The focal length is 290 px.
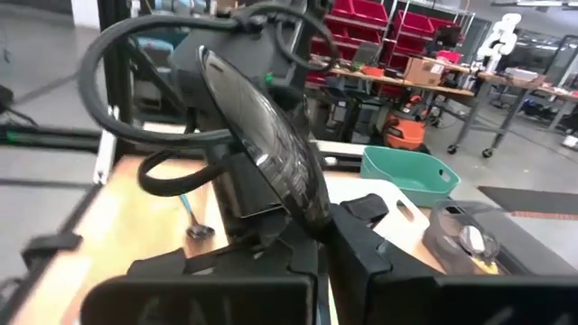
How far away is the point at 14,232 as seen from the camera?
1385mm

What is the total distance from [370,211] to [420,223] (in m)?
0.304

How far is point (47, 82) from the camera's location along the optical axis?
296.0cm

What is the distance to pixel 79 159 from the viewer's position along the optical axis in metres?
2.013

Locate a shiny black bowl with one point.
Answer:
[270, 143]

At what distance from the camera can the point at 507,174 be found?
3185 millimetres

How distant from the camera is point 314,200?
89 millimetres

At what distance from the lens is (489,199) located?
255.9 cm

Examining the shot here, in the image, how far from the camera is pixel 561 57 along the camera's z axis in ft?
13.604

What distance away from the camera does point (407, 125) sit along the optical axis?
3.188m

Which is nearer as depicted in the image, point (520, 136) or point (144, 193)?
point (144, 193)

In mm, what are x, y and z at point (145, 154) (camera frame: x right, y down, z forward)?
(-317, -19, 635)

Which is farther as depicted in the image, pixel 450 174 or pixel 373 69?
pixel 373 69

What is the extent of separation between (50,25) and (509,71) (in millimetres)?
7049

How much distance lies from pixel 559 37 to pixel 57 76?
658.9 centimetres

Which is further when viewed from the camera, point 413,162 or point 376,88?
point 376,88

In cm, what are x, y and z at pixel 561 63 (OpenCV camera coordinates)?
(389.4, -143.8, 416.4)

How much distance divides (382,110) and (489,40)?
4.408ft
